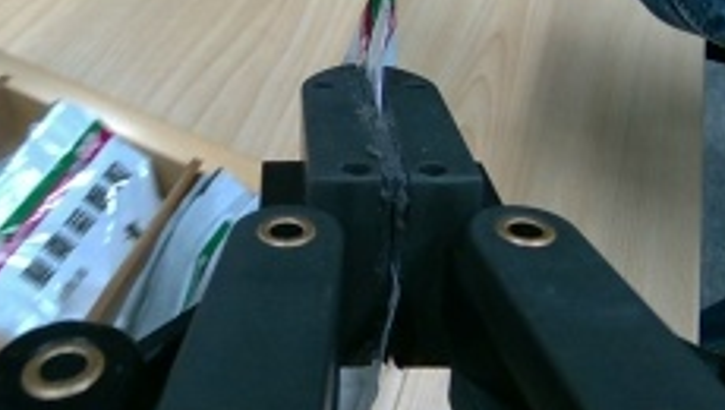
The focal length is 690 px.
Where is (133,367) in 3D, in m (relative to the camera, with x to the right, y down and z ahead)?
(-0.021, 0.015, 0.062)

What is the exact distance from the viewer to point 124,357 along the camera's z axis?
0.062 metres

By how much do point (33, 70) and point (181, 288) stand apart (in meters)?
0.092

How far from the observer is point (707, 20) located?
25.2 centimetres

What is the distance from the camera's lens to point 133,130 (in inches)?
8.18

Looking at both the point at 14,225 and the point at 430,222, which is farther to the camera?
the point at 14,225

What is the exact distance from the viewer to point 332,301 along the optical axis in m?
0.067

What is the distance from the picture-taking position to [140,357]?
0.209ft

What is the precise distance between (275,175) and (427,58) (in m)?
0.278

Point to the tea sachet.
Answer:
(373, 20)

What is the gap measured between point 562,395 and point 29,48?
0.319 metres

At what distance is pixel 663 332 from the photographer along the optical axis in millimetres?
65

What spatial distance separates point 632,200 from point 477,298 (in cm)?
28.5

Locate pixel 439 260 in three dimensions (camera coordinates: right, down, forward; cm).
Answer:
(1.0, 0.7, 8.9)

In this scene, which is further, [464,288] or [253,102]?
[253,102]

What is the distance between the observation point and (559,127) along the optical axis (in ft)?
1.165

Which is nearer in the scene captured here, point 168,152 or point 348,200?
point 348,200

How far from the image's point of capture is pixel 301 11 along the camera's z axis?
364mm
